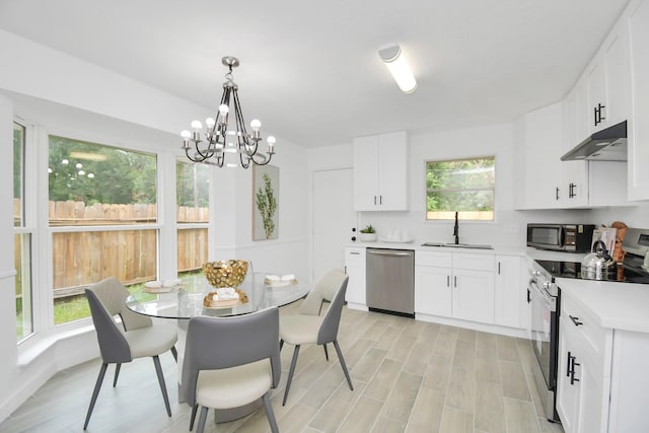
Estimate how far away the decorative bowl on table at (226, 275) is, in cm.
205.1
